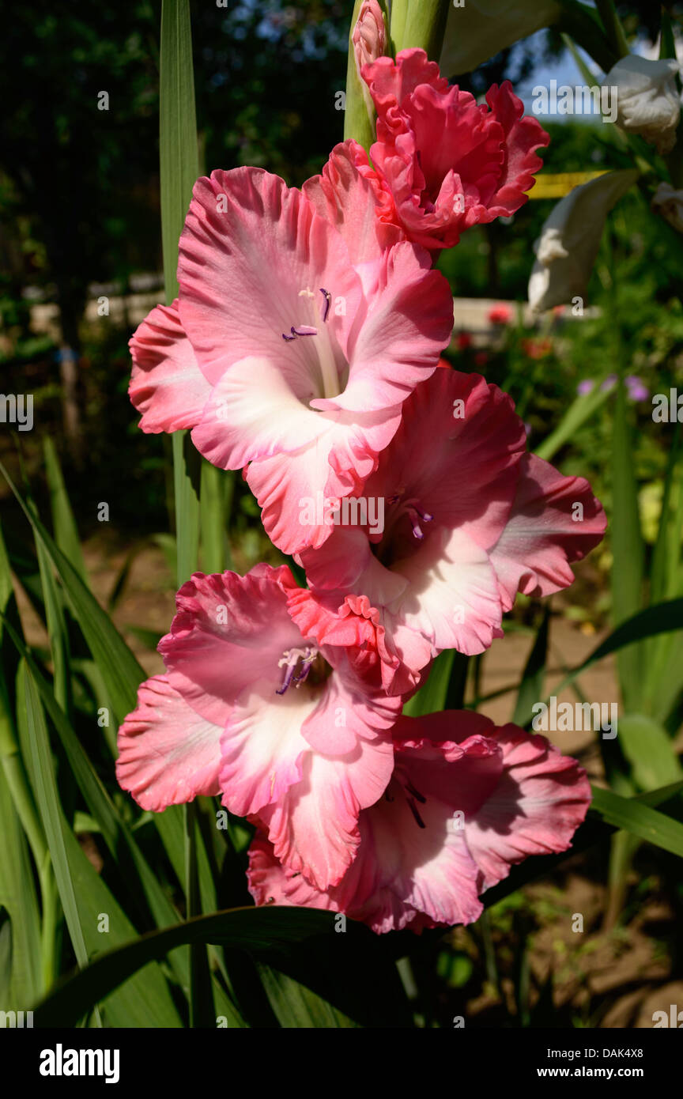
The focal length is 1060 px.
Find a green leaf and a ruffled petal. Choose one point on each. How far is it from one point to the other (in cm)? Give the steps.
Green leaf: pixel (271, 942), depth ≈ 33.0 cm
Ruffled petal: pixel (546, 531), depth ≈ 33.5 cm
Gap across the image ≈ 15.4 cm
Depth gap = 33.5 - 33.0 = 0.5 cm
Straight-line distance = √(gap across the image² + depth gap²) = √(15.4² + 0.5²) = 15.4 cm
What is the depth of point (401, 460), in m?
0.325
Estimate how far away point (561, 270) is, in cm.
38.9
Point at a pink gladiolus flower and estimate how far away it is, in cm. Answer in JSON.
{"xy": [291, 333], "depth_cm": 32.9}
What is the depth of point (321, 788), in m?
0.321
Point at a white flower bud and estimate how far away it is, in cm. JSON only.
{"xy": [573, 239], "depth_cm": 38.6}
